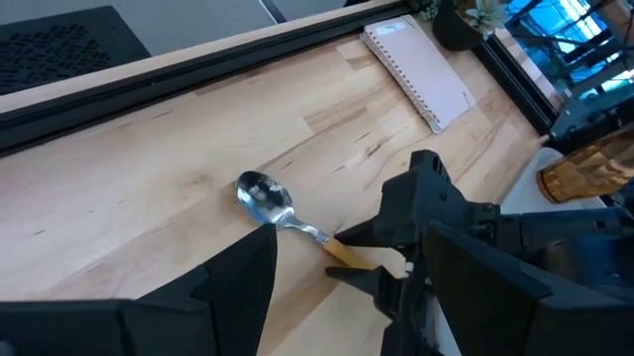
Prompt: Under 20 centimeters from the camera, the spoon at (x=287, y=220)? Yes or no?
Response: No.

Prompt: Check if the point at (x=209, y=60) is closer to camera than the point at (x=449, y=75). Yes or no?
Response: Yes.

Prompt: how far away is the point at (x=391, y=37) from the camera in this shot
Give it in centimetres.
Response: 47.3

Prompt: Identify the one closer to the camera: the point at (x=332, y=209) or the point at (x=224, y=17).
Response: point at (x=332, y=209)

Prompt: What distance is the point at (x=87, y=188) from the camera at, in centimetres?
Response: 23.8

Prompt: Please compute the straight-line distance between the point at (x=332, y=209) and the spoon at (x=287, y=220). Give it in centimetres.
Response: 5.3

